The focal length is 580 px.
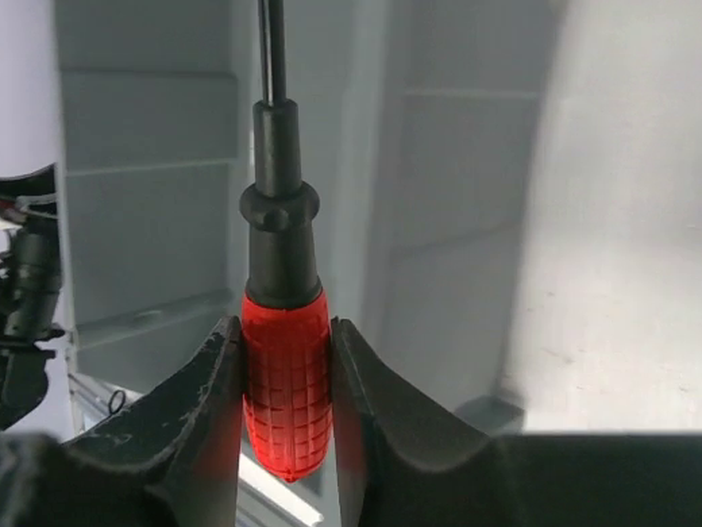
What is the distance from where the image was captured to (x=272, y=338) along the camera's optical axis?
0.126m

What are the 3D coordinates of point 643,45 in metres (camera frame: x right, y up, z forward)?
(0.139, 0.105, 0.289)

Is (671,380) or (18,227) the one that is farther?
(18,227)

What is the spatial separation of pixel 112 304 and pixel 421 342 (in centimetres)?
27.5

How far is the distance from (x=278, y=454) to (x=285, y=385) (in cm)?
2.1

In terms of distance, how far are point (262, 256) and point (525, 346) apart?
27.6 centimetres

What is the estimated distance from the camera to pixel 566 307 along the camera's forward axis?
1.122 feet

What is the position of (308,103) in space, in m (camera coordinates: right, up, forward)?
(-0.033, 0.120, 0.432)

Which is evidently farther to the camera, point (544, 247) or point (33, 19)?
point (33, 19)

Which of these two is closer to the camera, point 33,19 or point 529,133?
point 529,133

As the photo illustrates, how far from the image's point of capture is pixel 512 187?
323mm

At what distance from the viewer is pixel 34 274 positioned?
53.1 cm

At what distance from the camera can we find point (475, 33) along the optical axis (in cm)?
24.9

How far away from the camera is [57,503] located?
0.030 m

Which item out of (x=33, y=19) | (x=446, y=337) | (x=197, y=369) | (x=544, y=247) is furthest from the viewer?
(x=33, y=19)

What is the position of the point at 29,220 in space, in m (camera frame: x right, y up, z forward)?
(-0.301, 0.040, 0.512)

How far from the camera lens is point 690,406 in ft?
1.016

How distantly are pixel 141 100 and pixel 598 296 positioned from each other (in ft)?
1.090

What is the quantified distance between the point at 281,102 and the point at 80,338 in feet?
1.263

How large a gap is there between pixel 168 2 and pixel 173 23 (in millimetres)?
15

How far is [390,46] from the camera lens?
0.193 metres

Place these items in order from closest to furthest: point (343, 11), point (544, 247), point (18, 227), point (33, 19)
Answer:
point (544, 247) < point (343, 11) < point (18, 227) < point (33, 19)

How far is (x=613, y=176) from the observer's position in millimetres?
311
